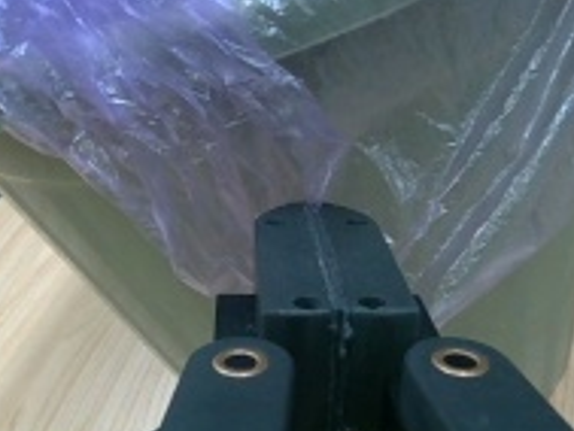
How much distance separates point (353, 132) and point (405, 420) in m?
0.052

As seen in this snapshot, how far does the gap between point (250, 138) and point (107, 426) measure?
0.230m

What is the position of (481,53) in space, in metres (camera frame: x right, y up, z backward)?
(0.032, 0.027, -0.112)

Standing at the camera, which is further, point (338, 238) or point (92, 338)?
point (92, 338)

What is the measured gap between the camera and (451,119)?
0.116 metres

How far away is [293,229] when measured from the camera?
104 mm

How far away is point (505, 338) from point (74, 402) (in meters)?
0.209

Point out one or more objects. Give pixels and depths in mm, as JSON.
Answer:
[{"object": "crinkled translucent purple plastic bag", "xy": [147, 56], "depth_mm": 100}]

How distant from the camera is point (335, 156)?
4.26 inches

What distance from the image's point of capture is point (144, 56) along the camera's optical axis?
0.329ft

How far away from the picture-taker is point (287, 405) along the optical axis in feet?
0.219

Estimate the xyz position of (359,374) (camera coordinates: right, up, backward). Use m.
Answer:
(0.009, -0.021, -0.084)

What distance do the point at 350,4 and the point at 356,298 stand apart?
0.134ft

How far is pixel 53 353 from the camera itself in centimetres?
33.8

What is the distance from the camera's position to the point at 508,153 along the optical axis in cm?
12.1

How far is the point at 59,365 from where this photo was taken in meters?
0.330

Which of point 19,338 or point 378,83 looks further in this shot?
point 19,338

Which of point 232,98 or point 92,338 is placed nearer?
point 232,98
